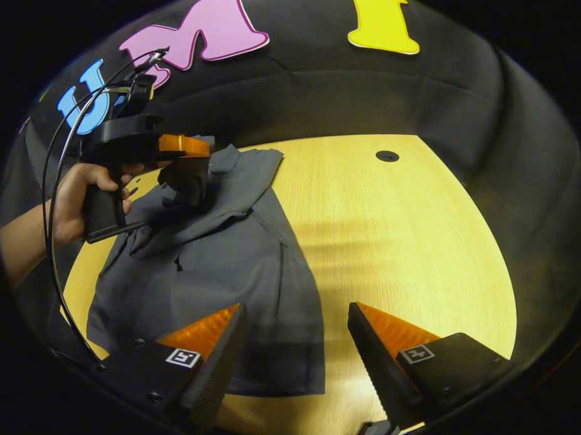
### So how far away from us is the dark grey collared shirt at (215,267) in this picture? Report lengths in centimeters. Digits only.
28.4

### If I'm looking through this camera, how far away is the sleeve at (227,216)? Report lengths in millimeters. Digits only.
321

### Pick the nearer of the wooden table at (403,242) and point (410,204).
wooden table at (403,242)

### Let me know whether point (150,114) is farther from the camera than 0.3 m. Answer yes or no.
yes

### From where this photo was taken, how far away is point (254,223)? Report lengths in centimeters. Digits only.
33.7

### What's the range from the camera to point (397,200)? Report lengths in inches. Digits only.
12.3

